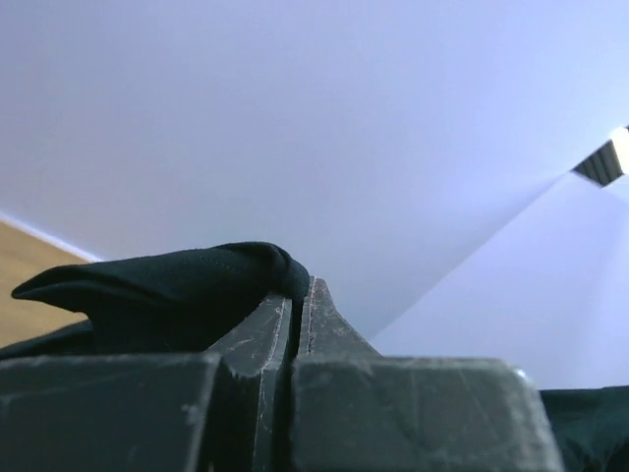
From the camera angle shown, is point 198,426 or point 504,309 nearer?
point 198,426

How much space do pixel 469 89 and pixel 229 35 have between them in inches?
19.13

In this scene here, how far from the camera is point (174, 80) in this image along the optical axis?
0.67m

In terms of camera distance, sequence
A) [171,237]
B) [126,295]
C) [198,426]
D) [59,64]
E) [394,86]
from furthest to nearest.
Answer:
[171,237] > [394,86] > [59,64] > [126,295] > [198,426]

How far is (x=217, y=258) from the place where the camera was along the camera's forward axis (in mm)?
135

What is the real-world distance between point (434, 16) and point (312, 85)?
9.90 inches

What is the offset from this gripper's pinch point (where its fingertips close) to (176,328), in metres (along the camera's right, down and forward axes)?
(-0.046, 0.016, -0.008)

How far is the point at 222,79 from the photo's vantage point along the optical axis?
688 millimetres

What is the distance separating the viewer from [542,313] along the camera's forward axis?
3.009ft

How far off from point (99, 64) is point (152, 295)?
0.67 m

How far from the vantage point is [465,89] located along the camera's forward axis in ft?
2.58

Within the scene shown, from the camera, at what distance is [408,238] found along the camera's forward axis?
1006 millimetres

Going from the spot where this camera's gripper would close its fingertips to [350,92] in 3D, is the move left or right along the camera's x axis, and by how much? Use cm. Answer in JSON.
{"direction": "right", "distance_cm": 7.0}

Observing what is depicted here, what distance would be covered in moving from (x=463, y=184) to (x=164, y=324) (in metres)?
0.91

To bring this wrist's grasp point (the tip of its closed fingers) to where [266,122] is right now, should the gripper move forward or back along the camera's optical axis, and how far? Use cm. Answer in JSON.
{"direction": "forward", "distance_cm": 60.1}

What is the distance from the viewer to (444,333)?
1.07 metres

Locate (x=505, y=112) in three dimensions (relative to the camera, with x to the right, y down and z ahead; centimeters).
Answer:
(41.5, -28.4, 84.0)

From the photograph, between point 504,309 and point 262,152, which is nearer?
point 262,152

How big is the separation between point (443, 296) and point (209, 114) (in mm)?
806

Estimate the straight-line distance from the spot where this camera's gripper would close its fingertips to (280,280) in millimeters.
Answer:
23

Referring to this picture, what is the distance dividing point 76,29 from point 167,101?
0.539 feet

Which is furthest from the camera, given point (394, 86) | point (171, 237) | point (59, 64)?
point (171, 237)

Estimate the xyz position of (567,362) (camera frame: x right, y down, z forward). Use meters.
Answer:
(0.550, 0.265, 0.835)

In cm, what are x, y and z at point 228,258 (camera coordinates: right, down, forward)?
(-3.1, 0.6, 13.5)

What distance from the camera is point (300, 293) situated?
119mm

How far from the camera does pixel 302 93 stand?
0.73 m

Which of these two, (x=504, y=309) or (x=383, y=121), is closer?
(x=383, y=121)
